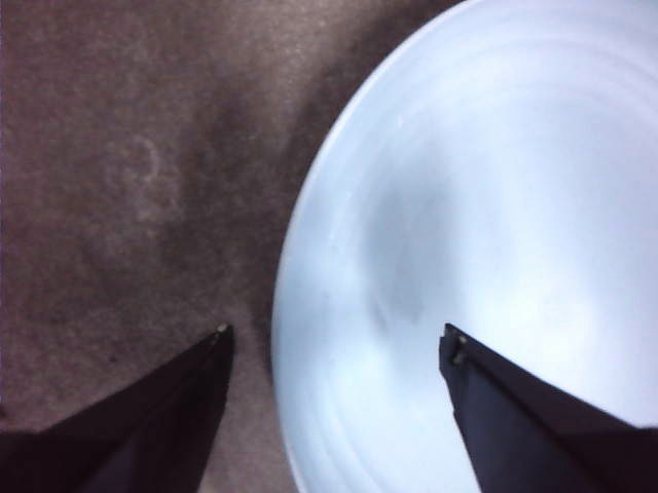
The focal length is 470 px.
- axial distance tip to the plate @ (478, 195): 29mm
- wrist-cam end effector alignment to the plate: 45mm right and 35mm up
